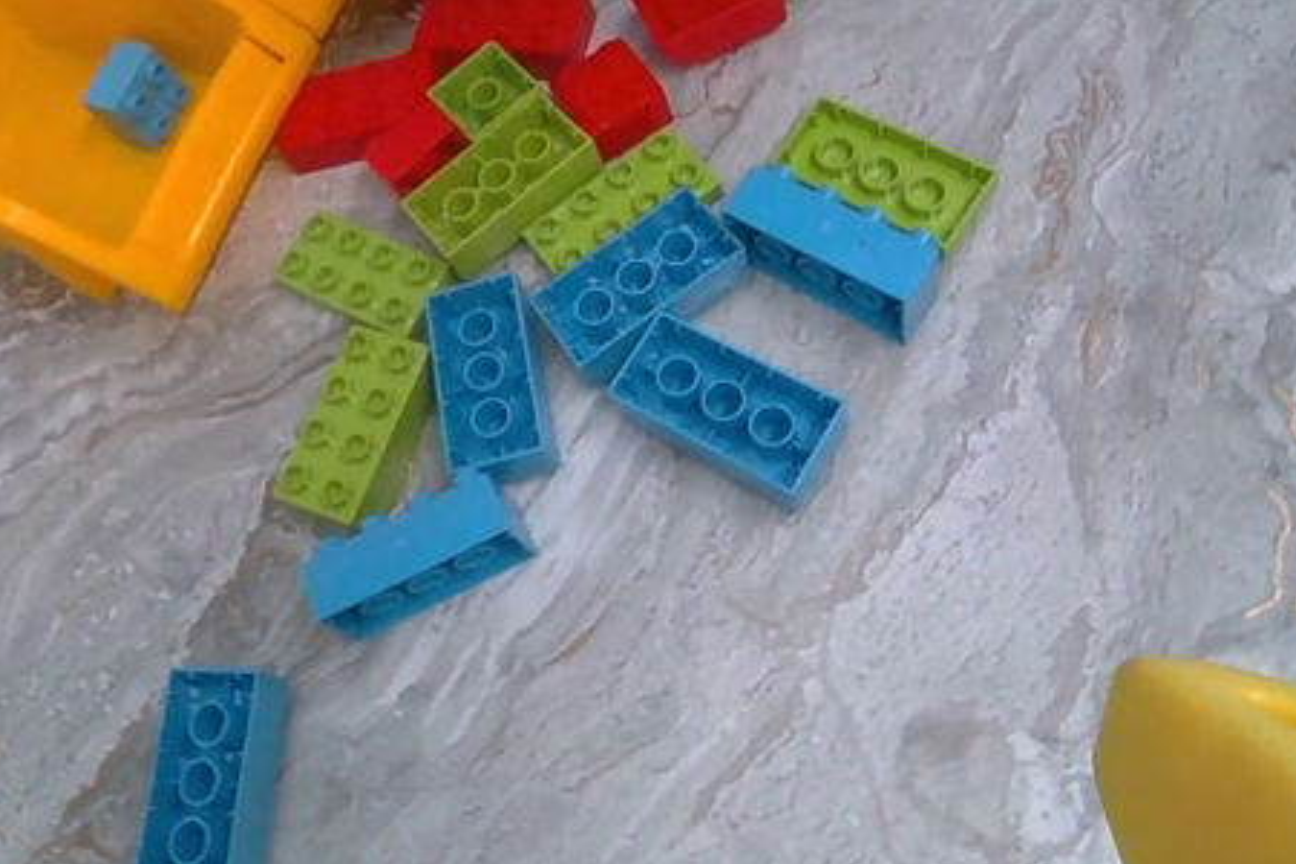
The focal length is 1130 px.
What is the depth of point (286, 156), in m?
0.438
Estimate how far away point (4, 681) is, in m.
0.386
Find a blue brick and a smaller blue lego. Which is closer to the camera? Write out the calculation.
Blue brick: at (226, 715), depth ≈ 33.3 cm
Smaller blue lego: at (136, 93), depth ≈ 45.1 cm
Depths: 33.3 < 45.1
Answer: blue brick
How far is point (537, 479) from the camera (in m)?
0.361
